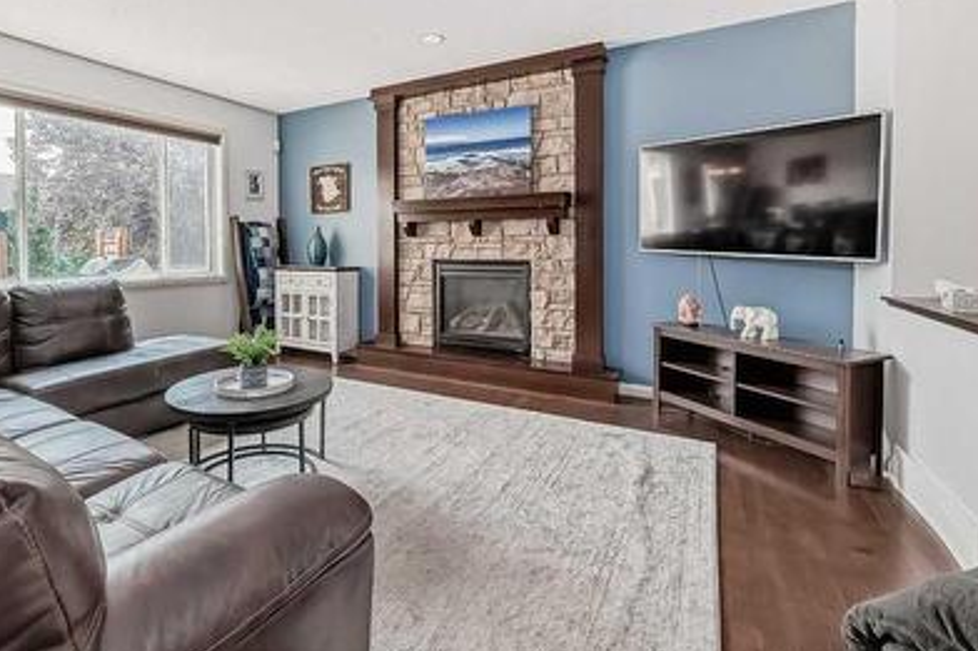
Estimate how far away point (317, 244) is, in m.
5.029
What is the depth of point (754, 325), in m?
2.781
